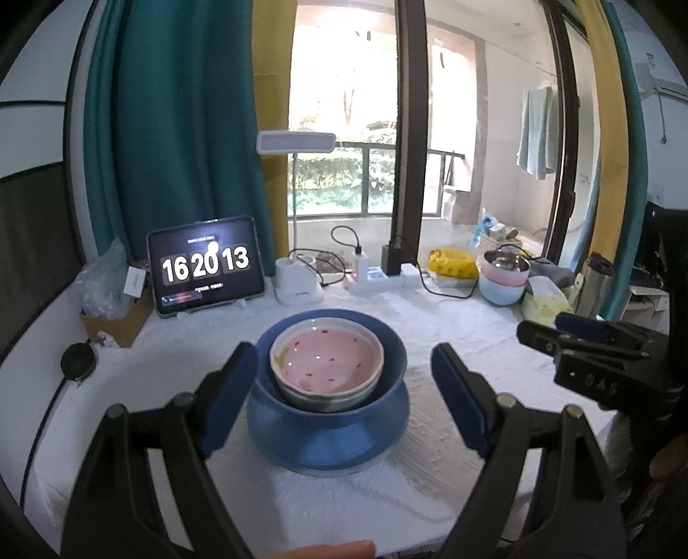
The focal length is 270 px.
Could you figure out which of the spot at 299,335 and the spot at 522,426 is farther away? The spot at 299,335
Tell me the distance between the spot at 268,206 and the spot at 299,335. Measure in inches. 13.5in
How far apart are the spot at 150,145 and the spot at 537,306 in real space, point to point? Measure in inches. 34.6in
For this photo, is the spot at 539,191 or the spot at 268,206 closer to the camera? The spot at 268,206
